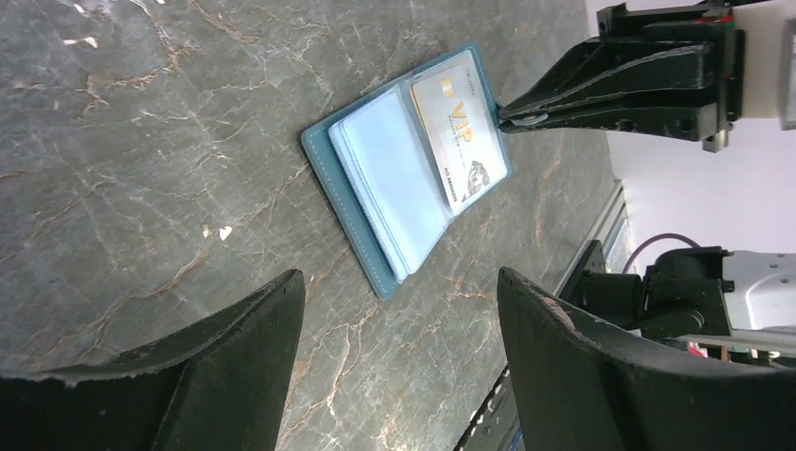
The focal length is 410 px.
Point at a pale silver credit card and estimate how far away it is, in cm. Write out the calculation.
Pixel: (454, 113)
Edge pixels: (440, 69), (482, 193)
Size in the image = sqrt((482 - 440)^2 + (193 - 69)^2) = 131 px
Physical size: about 9.0 cm
Distance = focal length * physical size / size in the image = 410 * 9.0 / 131 = 28.2 cm
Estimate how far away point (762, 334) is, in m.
0.372
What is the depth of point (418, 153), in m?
0.251
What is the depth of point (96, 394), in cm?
4.9
